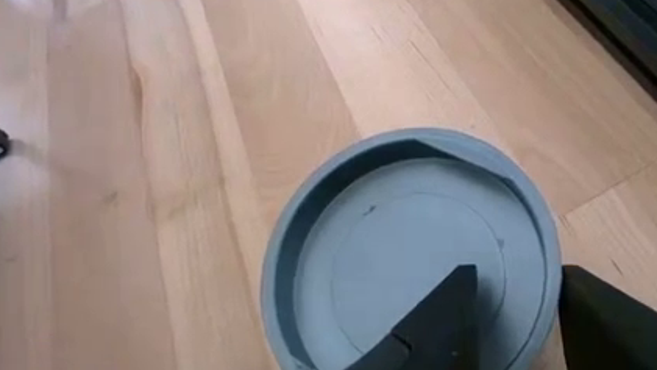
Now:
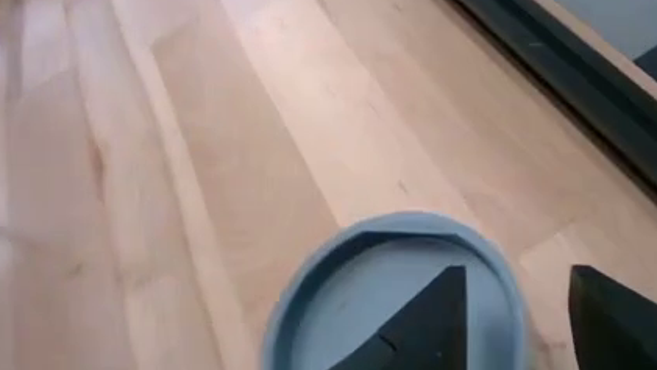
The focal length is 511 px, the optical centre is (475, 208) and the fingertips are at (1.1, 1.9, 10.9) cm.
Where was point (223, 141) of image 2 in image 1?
[262, 76]
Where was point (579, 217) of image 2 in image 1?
[635, 175]
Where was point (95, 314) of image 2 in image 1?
[128, 243]
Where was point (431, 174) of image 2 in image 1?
[477, 120]
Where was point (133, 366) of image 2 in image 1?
[164, 296]
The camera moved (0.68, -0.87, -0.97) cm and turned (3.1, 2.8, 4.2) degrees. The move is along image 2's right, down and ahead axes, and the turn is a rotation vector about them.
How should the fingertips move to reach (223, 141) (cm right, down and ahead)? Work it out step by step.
Match in image 1: (262, 76)
Lens distortion: small
Without the rotation = (262, 76) rotated by (-3.1, -2.8, -4.2) degrees = (227, 119)
Parallax in y = 119 − 141 = -22 px
Pixels from centre = 119 − 208 = -89 px
Depth = (focal length × move down − pixels from centre × move ahead) / parallax = (511 × (-0.87) − (-89) × (-0.97)) / (-22) = (-444.57 − 86.33) / (-22) = -530.9 / (-22) = 24.1 cm
Right of the camera = (x − centre x) × depth / focal length = (223 − 475) × 24.1 / 511 = -11.9 cm
Down from the camera = (y − centre y) × depth / focal length = (141 − 208) × 24.1 / 511 = -3.2 cm
Offset = (right, down, depth) − fingertips = (-11.9, -3.2, 24.1) − (1.1, 1.9, 10.9) = (-13.0, -5.1, 13.2) cm
Between the fingers? no
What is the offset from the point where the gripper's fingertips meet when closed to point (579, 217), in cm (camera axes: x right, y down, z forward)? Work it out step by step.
Match in image 1: (635, 175)
Lens distortion: small
Without the rotation = (635, 175) rotated by (-3.1, -2.8, -4.2) degrees = (606, 192)
Parallax in x = 606 − 579 = 27 px
Pixels from centre = 606 − 475 = 131 px
Depth = (focal length × move right − pixels from centre × move ahead) / parallax = (511 × 0.68 − 131 × (-0.97)) / 27 = (347.48 − (-127.07)) / 27 = 474.55 / 27 = 17.6 cm
Right of the camera = (x − centre x) × depth / focal length = (579 − 475) × 17.6 / 511 = 3.6 cm
Down from the camera = (y − centre y) × depth / focal length = (217 − 208) × 17.6 / 511 = 0.3 cm
Offset = (right, down, depth) − fingertips = (3.6, 0.3, 17.6) − (1.1, 1.9, 10.9) = (2.5, -1.6, 6.7) cm
Between the fingers? no
